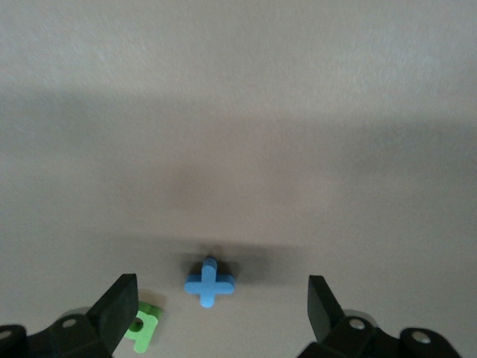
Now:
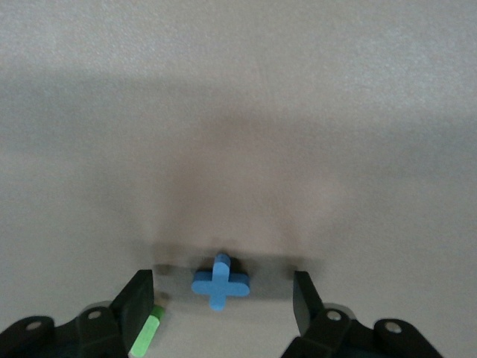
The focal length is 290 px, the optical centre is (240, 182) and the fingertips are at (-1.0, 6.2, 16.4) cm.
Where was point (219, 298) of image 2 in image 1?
[208, 297]
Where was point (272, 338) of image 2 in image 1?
[257, 330]
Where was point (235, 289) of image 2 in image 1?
[222, 287]
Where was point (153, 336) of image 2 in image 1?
[152, 334]
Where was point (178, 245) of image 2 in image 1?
[171, 245]
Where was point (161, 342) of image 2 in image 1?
[160, 339]
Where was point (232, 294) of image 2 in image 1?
[219, 292]
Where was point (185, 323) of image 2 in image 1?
[181, 320]
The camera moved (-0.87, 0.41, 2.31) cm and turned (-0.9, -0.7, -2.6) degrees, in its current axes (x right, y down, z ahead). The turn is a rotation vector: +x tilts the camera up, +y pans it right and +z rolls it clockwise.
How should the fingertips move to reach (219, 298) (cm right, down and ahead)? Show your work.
Match in image 1: (208, 297)
Lens distortion: small
With the camera's turn undone = (208, 297) rotated by (0.9, 0.7, 2.6) degrees = (207, 290)
Shift in x = 207 - 219 = -12 px
Pixels from centre = 207 - 240 = -33 px
Depth = (focal length · move right - pixels from centre · move ahead) / shift = (290 · (-0.87) - (-33) · 2.31) / (-12) = (-252.3 - (-76.23)) / (-12) = -176.07 / (-12) = 14.7 cm
Right of the camera = (x - centre x) · depth / focal length = (219 - 240) · 14.7 / 290 = -1.1 cm
Down from the camera = (y - centre y) · depth / focal length = (298 - 182) · 14.7 / 290 = 5.9 cm
Offset = (right, down, depth) - fingertips = (-1.1, 5.9, 14.7) - (-1.0, 6.2, 16.4) = (-0.1, -0.3, -1.7) cm
Is that point where the fingertips would close? yes
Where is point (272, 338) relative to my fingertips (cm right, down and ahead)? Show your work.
Match in image 1: (257, 330)
Lens distortion: small
With the camera's turn undone = (257, 330) rotated by (0.9, 0.7, 2.6) degrees = (254, 325)
Shift in x = 254 - 272 = -18 px
Pixels from centre = 254 - 240 = 14 px
Depth = (focal length · move right - pixels from centre · move ahead) / shift = (290 · (-0.87) - 14 · 2.31) / (-18) = (-252.3 - 32.34) / (-18) = -284.64 / (-18) = 15.8 cm
Right of the camera = (x - centre x) · depth / focal length = (272 - 240) · 15.8 / 290 = 1.7 cm
Down from the camera = (y - centre y) · depth / focal length = (338 - 182) · 15.8 / 290 = 8.5 cm
Offset = (right, down, depth) - fingertips = (1.7, 8.5, 15.8) - (-1.0, 6.2, 16.4) = (2.7, 2.3, -0.6) cm
Is that point where the fingertips would close? no
